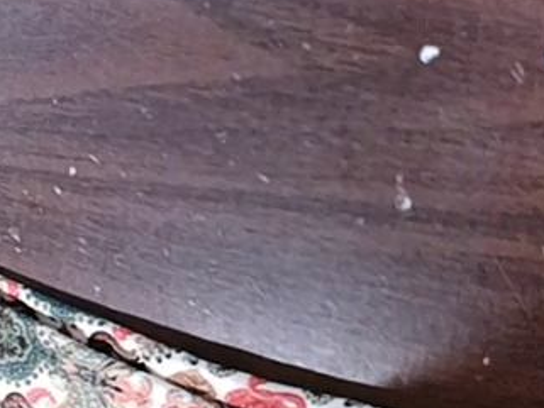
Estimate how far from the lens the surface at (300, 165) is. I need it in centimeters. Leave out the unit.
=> 10.5
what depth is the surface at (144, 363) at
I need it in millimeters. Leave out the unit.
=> 117
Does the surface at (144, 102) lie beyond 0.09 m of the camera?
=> yes
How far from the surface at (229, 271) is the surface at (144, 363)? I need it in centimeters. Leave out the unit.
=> 2.8
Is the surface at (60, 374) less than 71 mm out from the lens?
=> no
